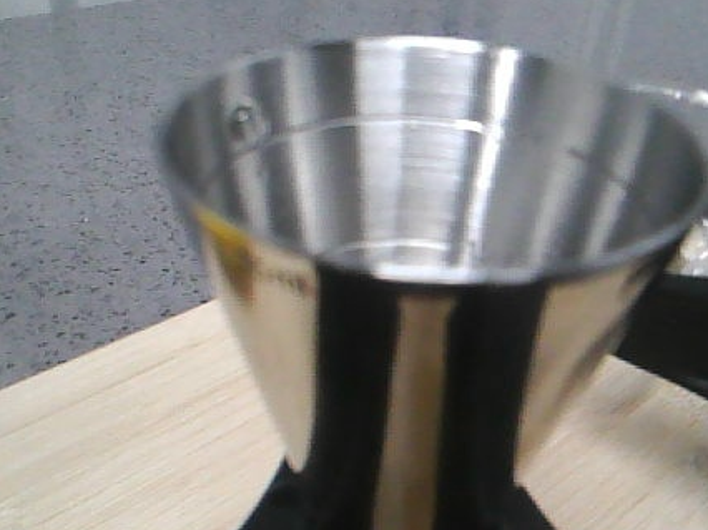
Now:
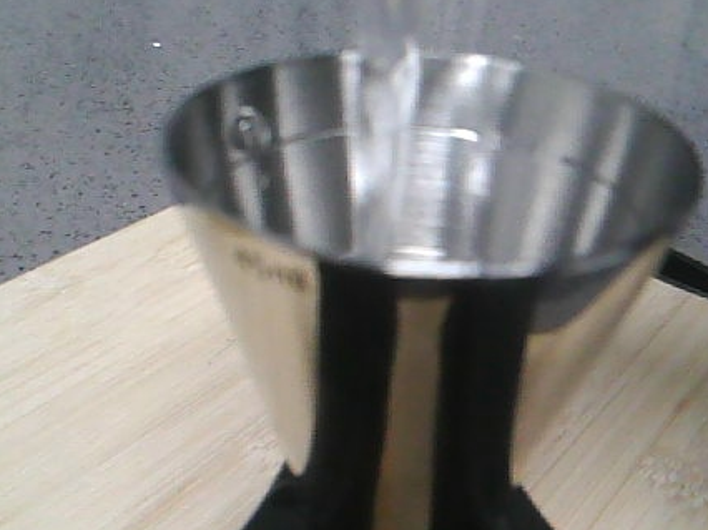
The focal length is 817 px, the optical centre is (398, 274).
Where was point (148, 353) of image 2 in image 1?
hidden
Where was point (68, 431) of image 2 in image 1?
[268, 451]
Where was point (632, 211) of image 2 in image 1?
moved
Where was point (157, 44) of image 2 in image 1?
hidden
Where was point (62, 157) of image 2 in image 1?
hidden
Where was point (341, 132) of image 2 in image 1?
moved
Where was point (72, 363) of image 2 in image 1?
hidden
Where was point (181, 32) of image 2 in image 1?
hidden
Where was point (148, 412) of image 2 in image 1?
hidden
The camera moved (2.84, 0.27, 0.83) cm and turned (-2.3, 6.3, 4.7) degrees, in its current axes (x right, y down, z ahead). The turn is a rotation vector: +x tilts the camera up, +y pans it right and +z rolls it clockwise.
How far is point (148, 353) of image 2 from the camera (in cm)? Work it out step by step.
In image 1: hidden, so can't triangulate
Depth by eye ≈ 23.4 cm
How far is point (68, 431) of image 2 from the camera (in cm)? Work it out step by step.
In image 1: (268, 451)
Lens distortion: small
With the camera's turn undone = (268, 451) rotated by (2.3, -6.3, -4.7) degrees = (189, 434)
Parallax in x = 189 - 68 = 121 px
Pixels from centre = 189 - 398 = -209 px
Depth = (focal length * move right - pixels from centre * move ahead) / parallax = (817 * 2.84 - (-209) * 0.83) / 121 = (2320.28 - (-173.47)) / 121 = 2493.75 / 121 = 20.6 cm
